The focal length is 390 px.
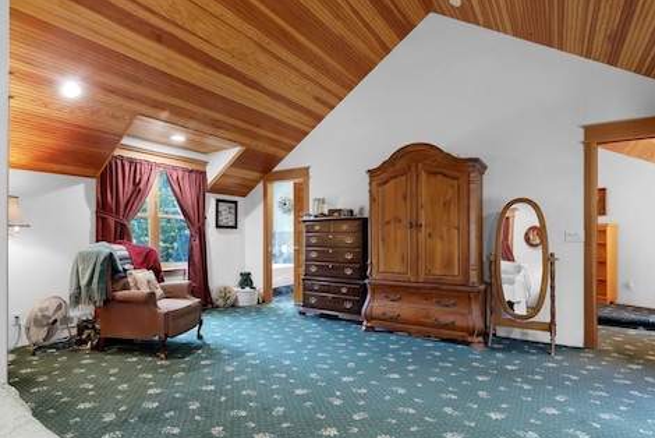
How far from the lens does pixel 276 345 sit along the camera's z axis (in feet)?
12.7

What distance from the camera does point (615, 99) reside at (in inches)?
158

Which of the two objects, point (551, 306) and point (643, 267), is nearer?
point (551, 306)

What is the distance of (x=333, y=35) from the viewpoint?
433cm

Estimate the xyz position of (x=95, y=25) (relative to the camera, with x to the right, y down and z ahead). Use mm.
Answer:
(-1781, -1466, 2988)

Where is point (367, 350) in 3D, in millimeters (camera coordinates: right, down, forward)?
(379, 1294, 3756)

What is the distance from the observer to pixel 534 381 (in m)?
3.02

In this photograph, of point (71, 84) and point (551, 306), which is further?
point (551, 306)

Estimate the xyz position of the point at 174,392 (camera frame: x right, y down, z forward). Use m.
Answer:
(-1.08, 1.23, 2.60)

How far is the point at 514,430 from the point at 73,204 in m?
4.58

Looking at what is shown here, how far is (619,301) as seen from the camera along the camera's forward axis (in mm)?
6605

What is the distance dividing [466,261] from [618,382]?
58.2 inches

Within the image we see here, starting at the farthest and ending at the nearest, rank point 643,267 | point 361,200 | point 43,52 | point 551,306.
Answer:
point 643,267, point 361,200, point 551,306, point 43,52

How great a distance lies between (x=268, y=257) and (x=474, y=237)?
3.41 metres

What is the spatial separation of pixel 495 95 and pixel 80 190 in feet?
15.7

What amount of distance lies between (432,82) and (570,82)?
1413 mm

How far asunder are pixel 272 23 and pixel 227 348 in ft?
10.2

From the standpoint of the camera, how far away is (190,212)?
223 inches

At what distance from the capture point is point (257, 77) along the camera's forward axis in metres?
4.34

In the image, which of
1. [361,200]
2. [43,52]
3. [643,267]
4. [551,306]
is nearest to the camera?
[43,52]

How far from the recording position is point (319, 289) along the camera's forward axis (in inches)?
205

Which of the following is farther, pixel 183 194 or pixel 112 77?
pixel 183 194

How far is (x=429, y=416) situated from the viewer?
2.36 metres
